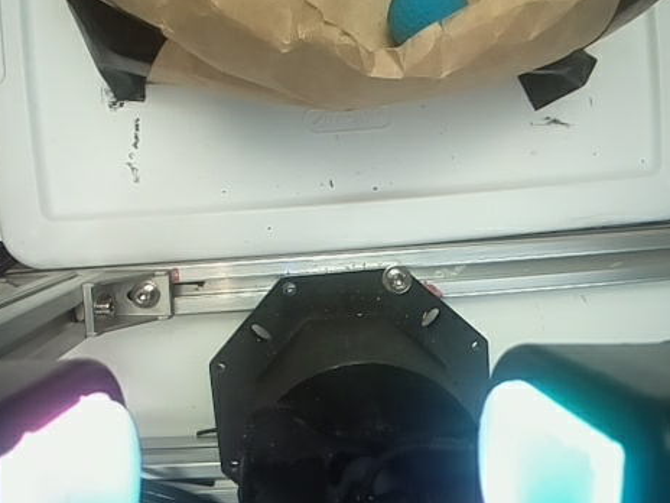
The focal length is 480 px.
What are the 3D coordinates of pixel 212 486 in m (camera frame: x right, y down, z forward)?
(-0.073, 0.142, 0.285)

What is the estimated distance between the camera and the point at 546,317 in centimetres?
28.2

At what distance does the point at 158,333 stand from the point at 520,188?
226mm

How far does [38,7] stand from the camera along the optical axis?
258mm

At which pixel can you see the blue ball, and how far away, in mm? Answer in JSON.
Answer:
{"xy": [426, 3], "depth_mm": 232}

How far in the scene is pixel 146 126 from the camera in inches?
10.50

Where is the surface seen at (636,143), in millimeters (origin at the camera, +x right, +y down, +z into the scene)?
(172, -61, 274)

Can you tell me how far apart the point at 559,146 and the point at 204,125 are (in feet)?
0.665

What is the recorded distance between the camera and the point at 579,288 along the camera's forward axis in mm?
280

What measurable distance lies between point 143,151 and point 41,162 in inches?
2.57

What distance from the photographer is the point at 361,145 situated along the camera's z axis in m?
0.270

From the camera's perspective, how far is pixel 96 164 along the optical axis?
0.879 feet

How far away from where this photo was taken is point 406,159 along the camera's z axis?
27.1cm

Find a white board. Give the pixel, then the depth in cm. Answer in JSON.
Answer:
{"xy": [357, 171], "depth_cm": 27.1}

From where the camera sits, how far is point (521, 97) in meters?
0.270

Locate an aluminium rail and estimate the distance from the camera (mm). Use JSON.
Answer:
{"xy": [458, 265], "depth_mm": 276}

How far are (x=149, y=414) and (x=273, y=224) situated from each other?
137 millimetres
